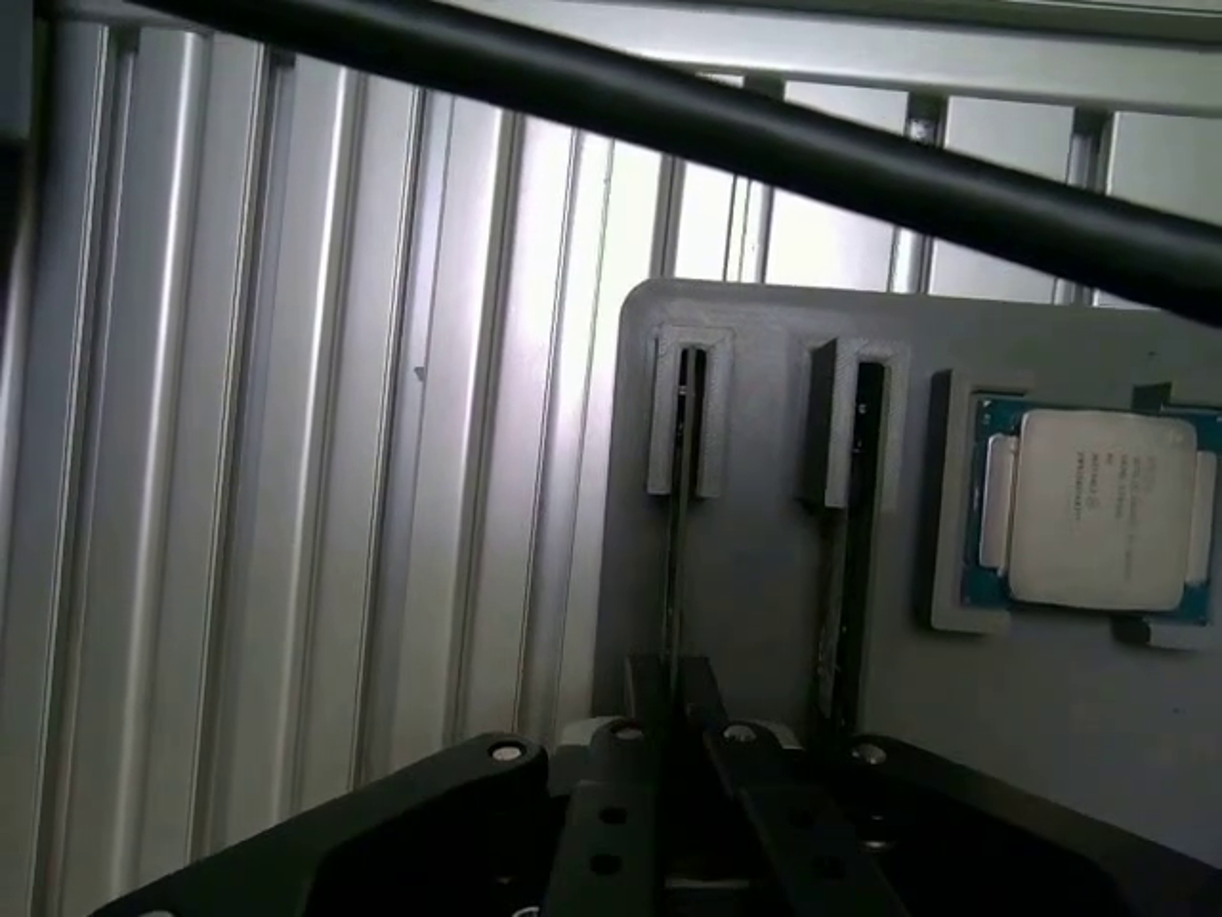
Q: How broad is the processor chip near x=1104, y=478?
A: I'd say 3.9 centimeters.
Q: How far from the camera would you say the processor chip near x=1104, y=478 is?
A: That's 15.9 centimeters.
